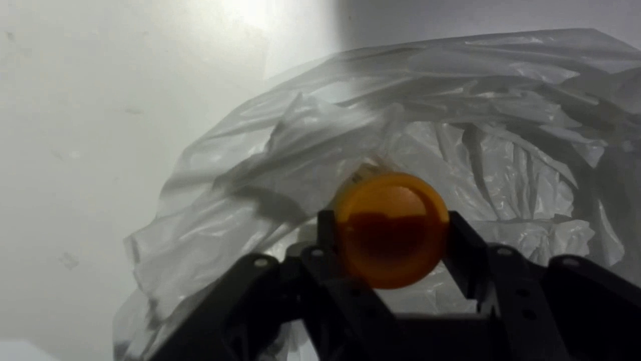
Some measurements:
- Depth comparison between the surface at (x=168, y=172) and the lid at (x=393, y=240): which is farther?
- I think the surface at (x=168, y=172).
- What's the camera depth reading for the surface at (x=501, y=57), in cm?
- 17.6cm or so.
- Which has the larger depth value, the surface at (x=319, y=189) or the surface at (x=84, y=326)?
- The surface at (x=84, y=326) is the farther one.
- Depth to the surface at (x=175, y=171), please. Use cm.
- Estimated at 20.9cm.
